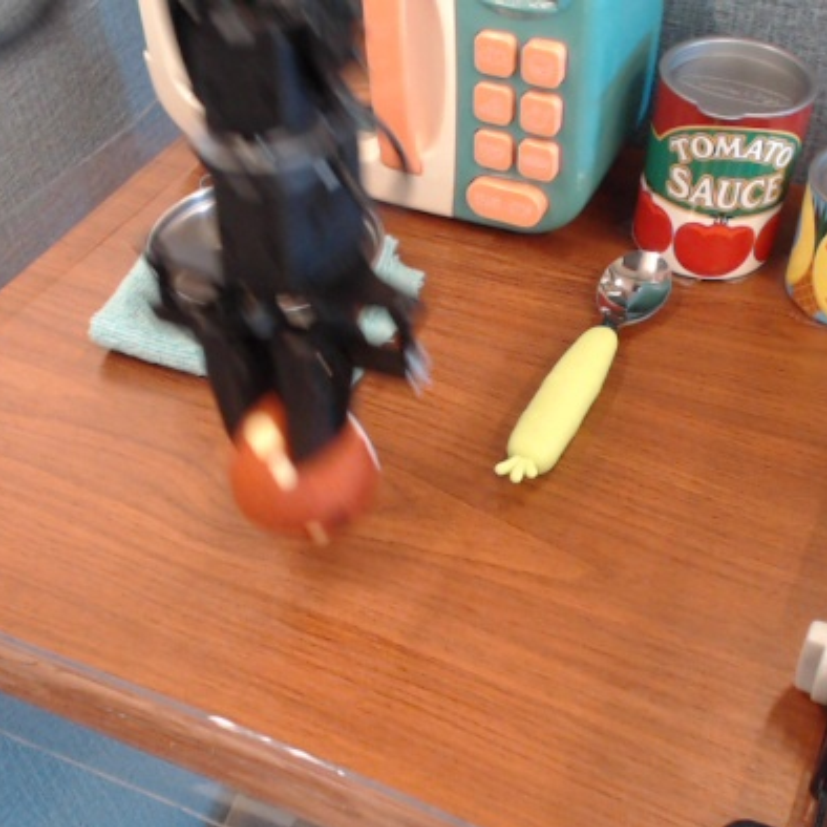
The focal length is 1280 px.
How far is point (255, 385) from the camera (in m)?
0.427
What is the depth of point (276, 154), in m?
0.362
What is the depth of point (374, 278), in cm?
39.7
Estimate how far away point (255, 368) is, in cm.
43.0
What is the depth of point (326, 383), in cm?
40.3
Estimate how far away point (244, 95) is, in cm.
36.0
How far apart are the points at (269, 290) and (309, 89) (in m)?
0.061
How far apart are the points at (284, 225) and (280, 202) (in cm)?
0.7
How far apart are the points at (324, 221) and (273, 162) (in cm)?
3.5
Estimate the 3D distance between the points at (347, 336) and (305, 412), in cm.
2.8
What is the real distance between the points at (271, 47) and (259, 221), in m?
0.052
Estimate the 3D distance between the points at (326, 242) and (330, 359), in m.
0.037
